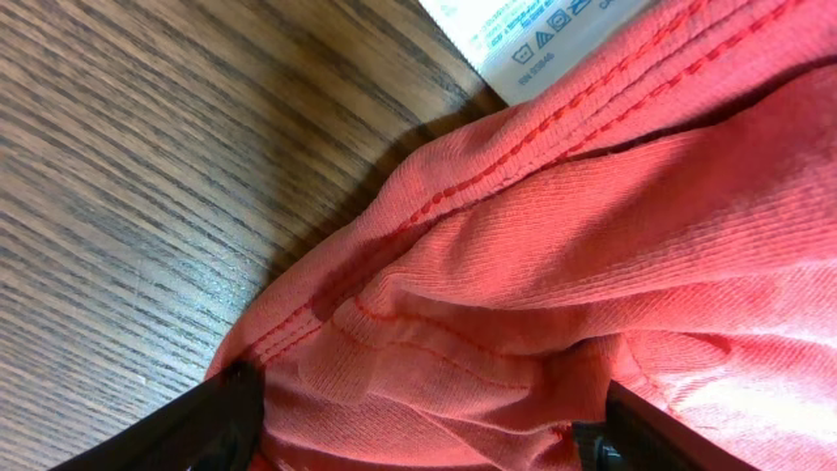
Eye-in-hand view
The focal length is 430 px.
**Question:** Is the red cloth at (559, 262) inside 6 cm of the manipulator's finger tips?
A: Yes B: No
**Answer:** A

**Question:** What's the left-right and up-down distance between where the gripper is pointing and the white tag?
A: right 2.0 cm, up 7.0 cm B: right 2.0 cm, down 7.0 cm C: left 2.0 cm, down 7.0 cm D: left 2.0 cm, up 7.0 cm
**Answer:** A

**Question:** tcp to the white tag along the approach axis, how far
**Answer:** 1.4 cm

